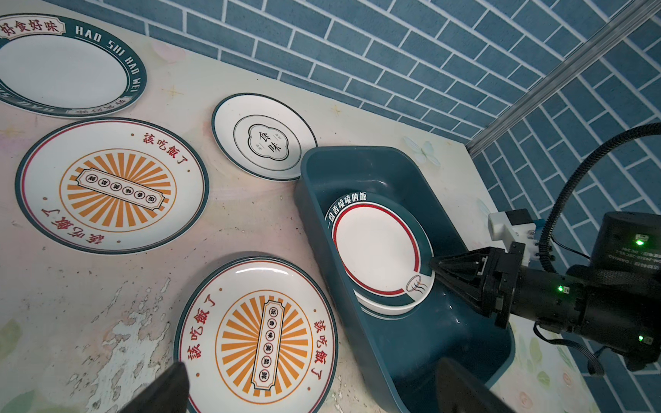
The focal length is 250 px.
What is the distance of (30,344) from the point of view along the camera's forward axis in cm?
19.2

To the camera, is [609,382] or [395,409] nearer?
[395,409]

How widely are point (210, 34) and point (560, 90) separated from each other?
83.5 cm

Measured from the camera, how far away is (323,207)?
423 millimetres

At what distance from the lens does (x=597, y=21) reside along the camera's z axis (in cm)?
62.2

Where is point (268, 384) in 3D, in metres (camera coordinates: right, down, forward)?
(-0.069, 0.183, 0.262)

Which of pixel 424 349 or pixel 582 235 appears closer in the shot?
pixel 424 349

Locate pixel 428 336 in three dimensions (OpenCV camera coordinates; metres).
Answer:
(0.151, 0.190, 0.393)

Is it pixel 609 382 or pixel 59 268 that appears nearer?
pixel 59 268

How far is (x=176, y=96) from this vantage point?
1.318 ft

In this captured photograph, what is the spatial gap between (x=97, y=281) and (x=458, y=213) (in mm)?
653

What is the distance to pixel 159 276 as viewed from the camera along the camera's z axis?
26.5cm

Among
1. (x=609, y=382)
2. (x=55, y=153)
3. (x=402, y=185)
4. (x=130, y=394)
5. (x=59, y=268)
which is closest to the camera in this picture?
(x=130, y=394)

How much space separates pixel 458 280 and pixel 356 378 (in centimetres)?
17.6

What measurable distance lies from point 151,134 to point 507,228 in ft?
1.630

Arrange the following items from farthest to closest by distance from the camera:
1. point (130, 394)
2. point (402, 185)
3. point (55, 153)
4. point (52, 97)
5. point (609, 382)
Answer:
point (609, 382)
point (402, 185)
point (52, 97)
point (55, 153)
point (130, 394)

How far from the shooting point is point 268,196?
0.390 meters

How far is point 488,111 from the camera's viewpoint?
2.545ft

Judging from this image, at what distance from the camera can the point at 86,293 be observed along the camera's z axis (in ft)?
0.748

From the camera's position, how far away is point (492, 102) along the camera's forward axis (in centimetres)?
75.0

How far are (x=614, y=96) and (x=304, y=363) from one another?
0.828 meters

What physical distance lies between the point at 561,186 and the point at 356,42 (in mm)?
593

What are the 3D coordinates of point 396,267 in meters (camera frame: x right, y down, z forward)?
(0.095, 0.087, 0.377)
